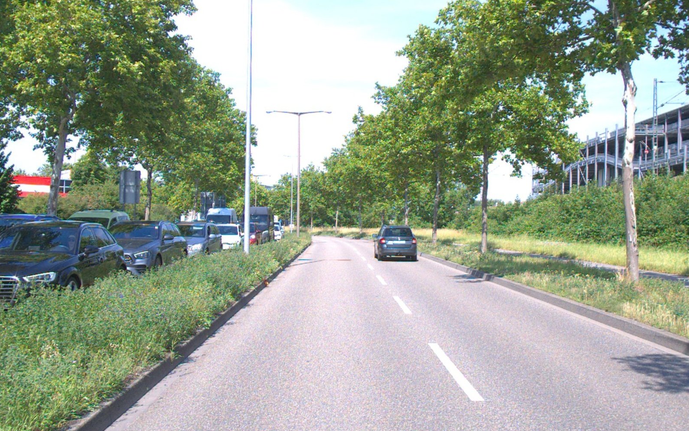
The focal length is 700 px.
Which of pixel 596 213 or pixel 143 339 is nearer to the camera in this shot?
pixel 143 339

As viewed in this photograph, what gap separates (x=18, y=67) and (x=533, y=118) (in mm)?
19447

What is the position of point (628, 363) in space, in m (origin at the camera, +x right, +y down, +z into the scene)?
(3.27, 1.63, 7.98)

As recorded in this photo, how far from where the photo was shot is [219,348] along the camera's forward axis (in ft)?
29.5

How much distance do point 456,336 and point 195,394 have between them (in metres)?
4.59

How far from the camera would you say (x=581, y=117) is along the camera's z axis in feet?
92.1

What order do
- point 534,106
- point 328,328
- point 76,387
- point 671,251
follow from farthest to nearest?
point 671,251
point 534,106
point 328,328
point 76,387

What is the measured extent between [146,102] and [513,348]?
90.3 ft

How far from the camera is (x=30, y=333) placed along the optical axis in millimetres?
6307

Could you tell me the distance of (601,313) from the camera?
1131 centimetres

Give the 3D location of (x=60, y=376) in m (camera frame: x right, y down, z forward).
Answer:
(-2.06, 1.11, 5.06)

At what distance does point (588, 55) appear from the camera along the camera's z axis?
1762 centimetres

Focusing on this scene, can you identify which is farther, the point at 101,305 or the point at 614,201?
the point at 614,201

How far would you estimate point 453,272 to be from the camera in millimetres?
23292

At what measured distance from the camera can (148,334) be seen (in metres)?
6.93

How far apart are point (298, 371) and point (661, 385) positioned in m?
3.68

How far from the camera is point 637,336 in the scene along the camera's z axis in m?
9.86

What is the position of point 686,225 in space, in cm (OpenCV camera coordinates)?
(1748, 47, 3538)

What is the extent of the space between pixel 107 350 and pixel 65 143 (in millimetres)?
25140

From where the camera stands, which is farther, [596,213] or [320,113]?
[320,113]

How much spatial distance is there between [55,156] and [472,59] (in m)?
22.9

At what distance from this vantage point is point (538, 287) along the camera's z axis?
15589 mm

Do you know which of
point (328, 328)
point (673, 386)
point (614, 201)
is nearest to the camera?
point (673, 386)
